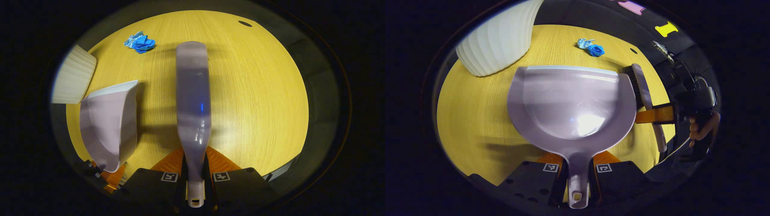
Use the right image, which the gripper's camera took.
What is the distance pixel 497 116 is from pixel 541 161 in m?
0.12

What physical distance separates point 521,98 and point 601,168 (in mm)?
154

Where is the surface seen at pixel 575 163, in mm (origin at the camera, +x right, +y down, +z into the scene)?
(-2, 70, 93)

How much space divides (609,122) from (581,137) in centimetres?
5.4

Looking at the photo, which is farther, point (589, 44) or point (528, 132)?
point (589, 44)

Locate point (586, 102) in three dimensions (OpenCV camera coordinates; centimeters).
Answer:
(1.7, -1.4, 16.1)

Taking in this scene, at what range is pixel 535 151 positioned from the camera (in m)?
0.14

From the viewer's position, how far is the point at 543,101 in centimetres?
14.9

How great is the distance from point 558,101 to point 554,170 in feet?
0.38

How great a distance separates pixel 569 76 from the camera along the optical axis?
156mm

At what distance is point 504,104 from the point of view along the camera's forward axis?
0.459ft

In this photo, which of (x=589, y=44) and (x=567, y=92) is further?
(x=589, y=44)

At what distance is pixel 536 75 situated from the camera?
14.6 centimetres

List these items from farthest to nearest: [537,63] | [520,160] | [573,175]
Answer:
1. [537,63]
2. [520,160]
3. [573,175]

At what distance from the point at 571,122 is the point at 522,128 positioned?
74mm

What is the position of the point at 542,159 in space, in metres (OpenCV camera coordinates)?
(-0.039, 0.064, 0.090)

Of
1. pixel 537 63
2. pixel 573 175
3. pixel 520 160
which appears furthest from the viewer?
pixel 537 63

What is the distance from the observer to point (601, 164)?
0.07m

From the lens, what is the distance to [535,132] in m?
0.12

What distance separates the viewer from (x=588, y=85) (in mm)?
163

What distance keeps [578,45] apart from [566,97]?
0.694ft

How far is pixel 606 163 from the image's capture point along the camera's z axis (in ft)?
0.27
